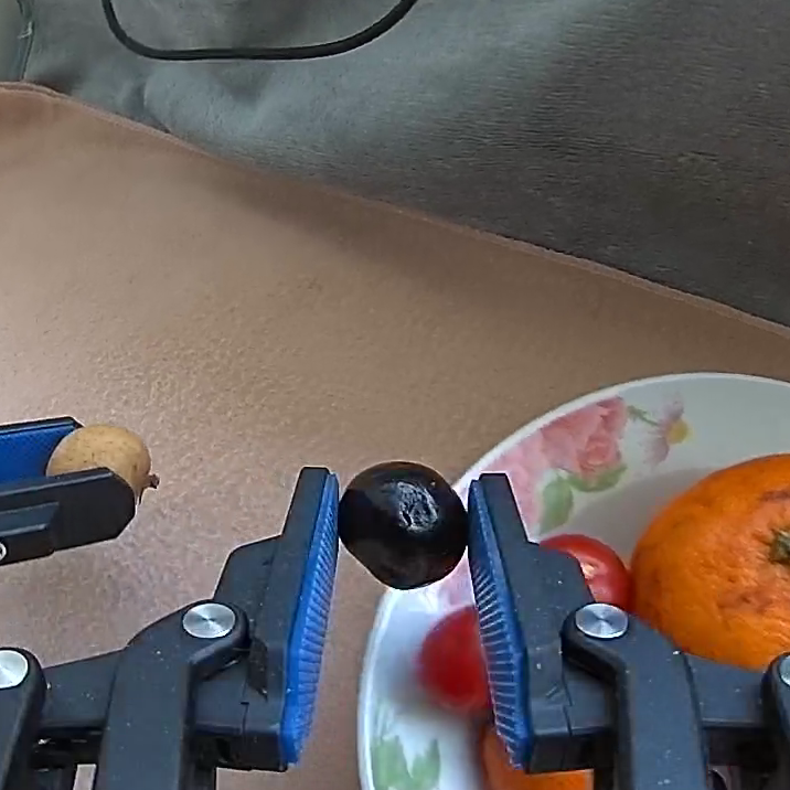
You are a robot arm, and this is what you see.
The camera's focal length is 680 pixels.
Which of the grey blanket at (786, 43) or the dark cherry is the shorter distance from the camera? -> the dark cherry
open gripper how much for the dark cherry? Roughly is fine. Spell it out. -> one inch
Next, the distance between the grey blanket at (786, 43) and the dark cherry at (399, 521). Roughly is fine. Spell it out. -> six inches
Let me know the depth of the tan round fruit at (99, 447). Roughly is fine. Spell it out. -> six inches
